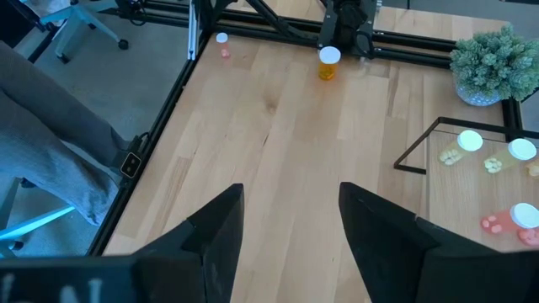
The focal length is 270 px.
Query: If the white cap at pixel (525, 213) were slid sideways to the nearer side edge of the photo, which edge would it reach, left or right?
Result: Right
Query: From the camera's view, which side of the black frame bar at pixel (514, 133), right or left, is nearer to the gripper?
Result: Left
